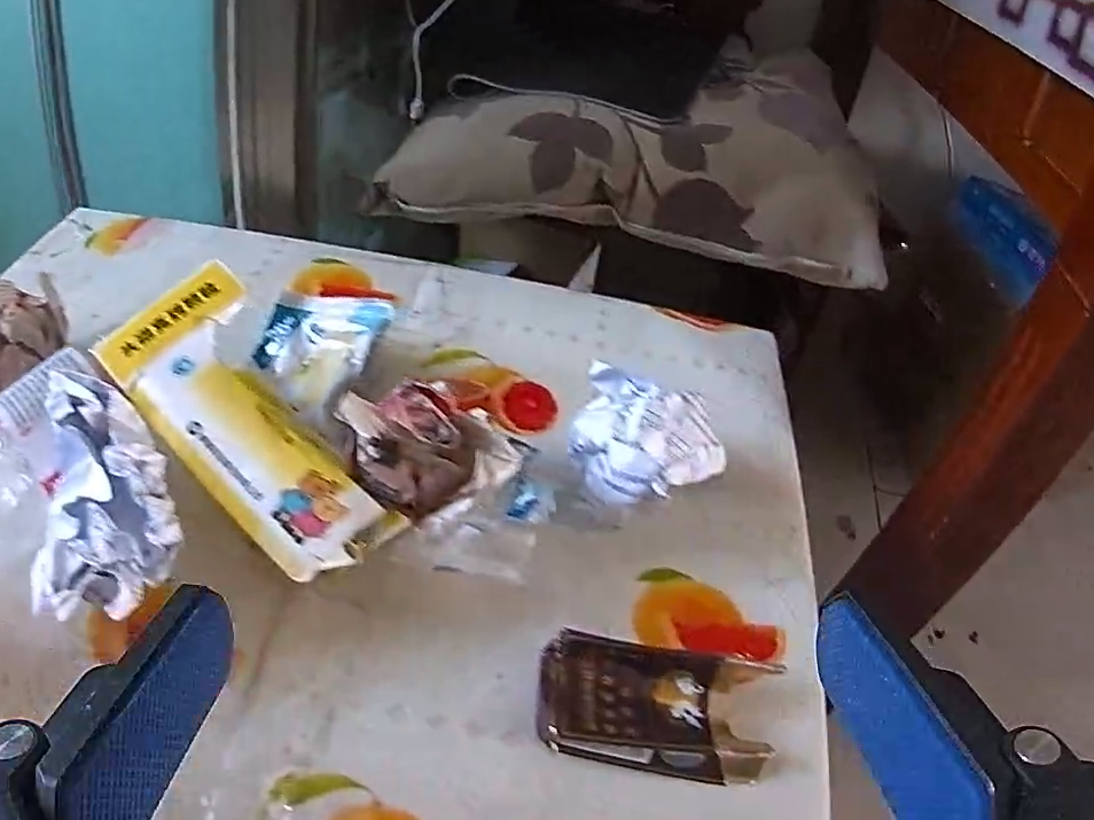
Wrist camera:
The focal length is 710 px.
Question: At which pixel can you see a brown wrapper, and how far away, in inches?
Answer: [412, 452], 10.6 inches

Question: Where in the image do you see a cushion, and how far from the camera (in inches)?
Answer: [628, 173], 24.7 inches

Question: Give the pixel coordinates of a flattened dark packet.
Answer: [639, 704]

